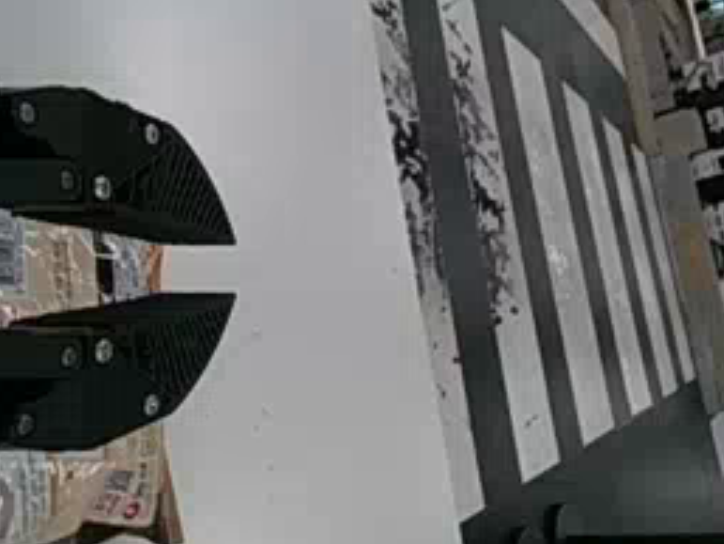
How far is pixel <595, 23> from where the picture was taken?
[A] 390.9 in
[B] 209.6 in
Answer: B
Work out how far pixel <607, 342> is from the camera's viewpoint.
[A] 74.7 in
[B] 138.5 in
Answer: B
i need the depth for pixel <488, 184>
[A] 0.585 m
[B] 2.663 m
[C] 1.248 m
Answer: B
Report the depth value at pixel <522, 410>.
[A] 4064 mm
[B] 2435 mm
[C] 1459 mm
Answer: B
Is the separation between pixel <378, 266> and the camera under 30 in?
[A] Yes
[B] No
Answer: A
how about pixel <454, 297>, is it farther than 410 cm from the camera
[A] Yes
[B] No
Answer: B
